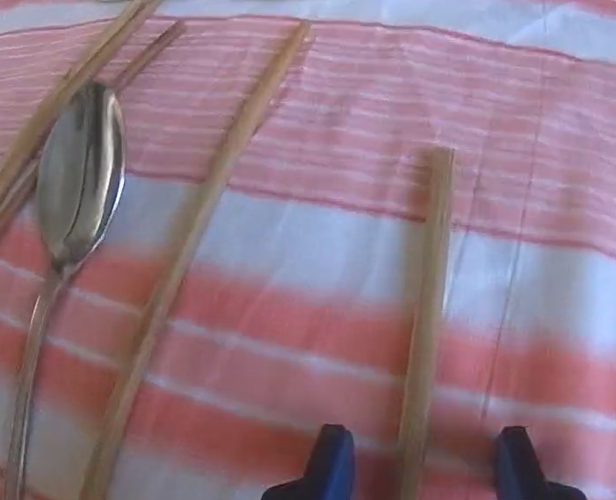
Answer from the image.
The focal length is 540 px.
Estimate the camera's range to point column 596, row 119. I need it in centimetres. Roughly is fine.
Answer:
The camera is 15 cm from point column 596, row 119.
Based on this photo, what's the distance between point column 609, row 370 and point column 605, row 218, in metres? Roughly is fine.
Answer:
That's roughly 0.05 m.
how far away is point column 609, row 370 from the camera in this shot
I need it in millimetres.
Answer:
Approximately 115 mm.
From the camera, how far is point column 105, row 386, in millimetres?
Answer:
146 mm from the camera.
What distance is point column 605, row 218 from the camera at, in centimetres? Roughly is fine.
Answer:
Close to 13 cm.
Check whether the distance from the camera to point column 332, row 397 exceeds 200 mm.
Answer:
No.
